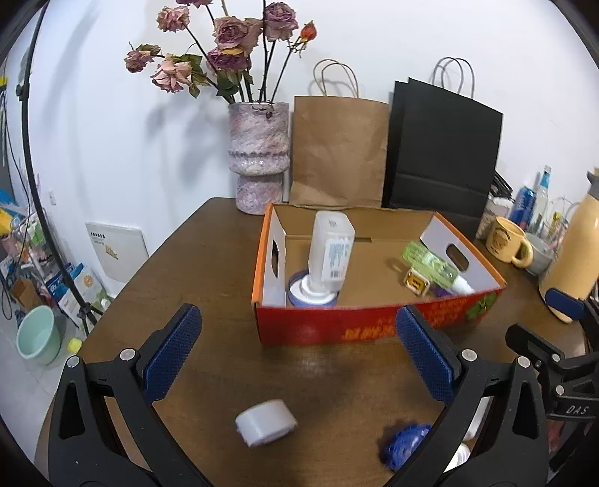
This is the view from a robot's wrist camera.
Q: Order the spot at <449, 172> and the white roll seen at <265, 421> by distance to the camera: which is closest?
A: white roll seen at <265, 421>
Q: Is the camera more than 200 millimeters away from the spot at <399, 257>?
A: Yes.
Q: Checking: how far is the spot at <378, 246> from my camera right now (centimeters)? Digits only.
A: 40.4
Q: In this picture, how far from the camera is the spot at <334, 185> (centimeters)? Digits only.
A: 47.4
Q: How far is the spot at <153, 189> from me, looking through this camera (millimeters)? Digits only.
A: 607
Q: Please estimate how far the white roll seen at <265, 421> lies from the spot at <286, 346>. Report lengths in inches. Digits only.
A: 4.1
